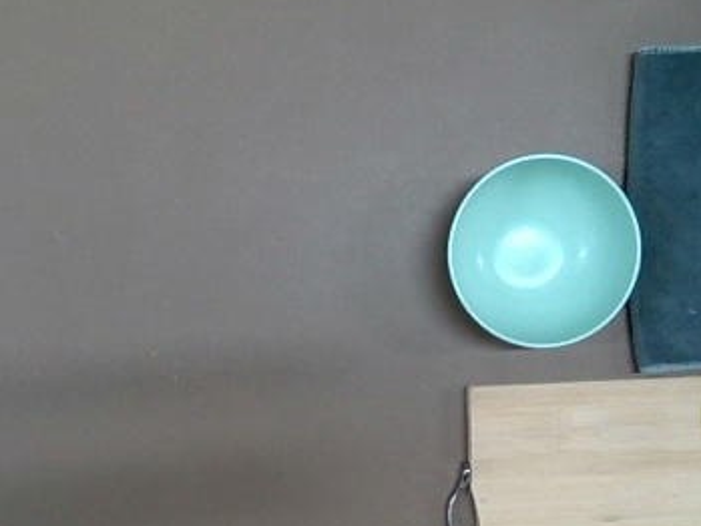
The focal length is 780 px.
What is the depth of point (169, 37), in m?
0.578
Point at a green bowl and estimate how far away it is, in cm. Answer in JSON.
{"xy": [545, 237], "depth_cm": 57.5}
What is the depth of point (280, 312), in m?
0.596
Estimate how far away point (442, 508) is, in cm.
60.6
